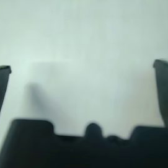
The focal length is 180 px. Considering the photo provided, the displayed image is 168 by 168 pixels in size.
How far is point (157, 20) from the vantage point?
0.126m

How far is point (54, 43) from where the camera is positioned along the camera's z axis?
132 mm

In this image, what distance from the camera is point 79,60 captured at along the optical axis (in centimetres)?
12.7

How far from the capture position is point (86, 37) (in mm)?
129

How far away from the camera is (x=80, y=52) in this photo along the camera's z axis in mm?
128

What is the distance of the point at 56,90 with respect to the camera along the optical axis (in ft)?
0.407

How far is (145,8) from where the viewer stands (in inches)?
5.05
